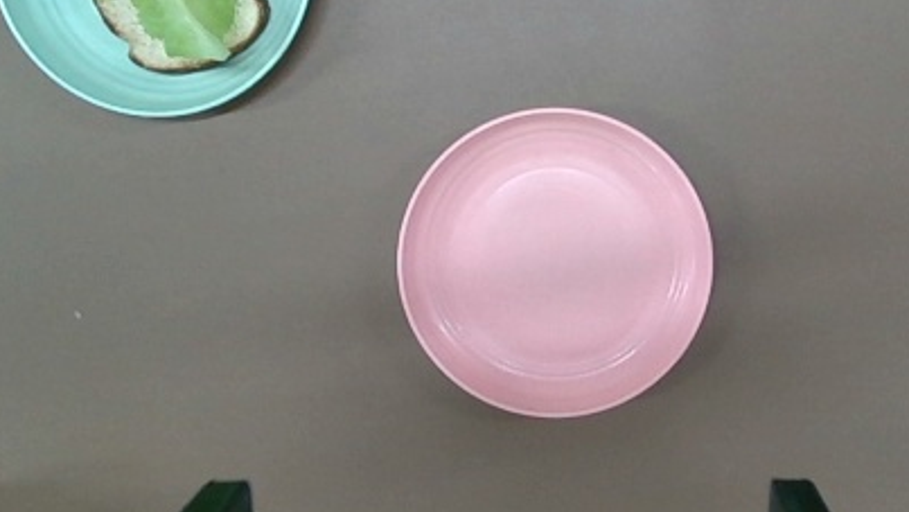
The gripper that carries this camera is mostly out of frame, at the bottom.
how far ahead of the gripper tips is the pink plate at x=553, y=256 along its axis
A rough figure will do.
The approach depth from the fingertips to the pink plate at x=553, y=256 is about 41 centimetres.

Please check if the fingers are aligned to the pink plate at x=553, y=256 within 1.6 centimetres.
no

